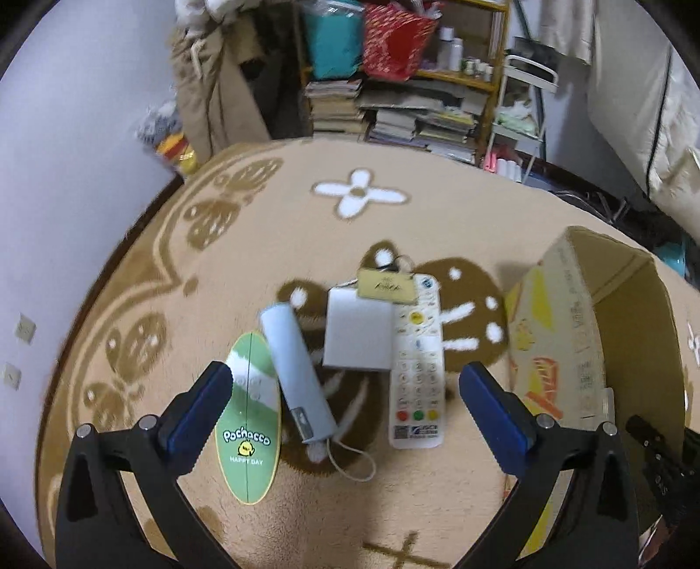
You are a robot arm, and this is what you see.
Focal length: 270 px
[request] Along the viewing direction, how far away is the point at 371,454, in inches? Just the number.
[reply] 7.0
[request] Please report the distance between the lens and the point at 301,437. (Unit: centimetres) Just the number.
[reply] 18.5
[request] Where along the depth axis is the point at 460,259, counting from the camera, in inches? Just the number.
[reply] 10.2
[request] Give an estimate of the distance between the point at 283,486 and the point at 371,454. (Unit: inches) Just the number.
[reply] 2.9
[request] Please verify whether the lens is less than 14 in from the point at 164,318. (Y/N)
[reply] Y
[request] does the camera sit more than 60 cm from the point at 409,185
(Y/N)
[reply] N
